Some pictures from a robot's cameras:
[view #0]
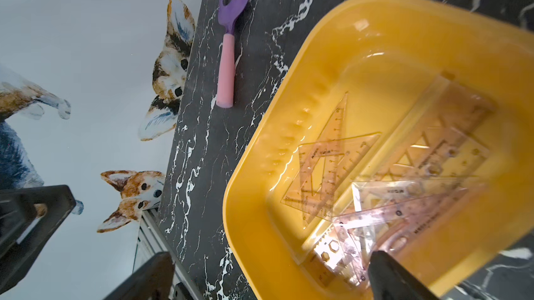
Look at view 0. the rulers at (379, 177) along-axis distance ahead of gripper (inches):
3.9
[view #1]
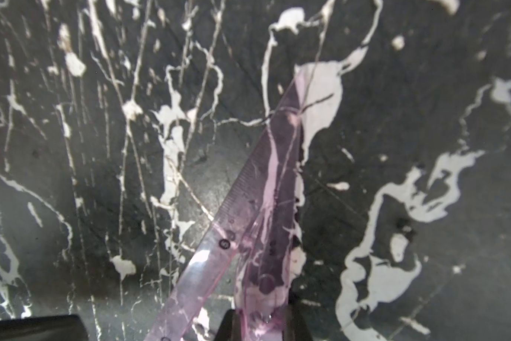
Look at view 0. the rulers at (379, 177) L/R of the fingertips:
right
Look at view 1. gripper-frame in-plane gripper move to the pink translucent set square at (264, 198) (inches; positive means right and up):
+0.0, +1.8
